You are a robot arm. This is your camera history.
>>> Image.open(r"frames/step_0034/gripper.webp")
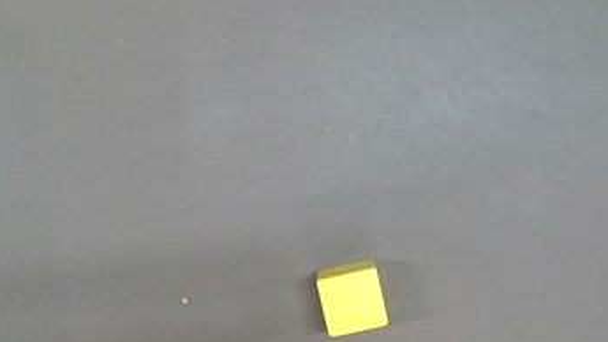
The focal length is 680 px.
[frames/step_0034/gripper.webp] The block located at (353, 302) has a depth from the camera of twenty-two inches.
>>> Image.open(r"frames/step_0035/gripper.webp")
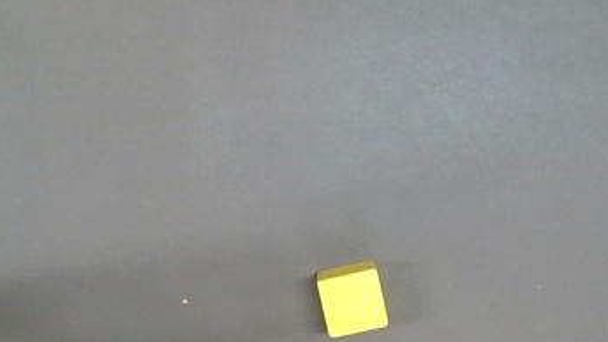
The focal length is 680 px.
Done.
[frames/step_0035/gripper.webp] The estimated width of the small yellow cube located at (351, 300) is two inches.
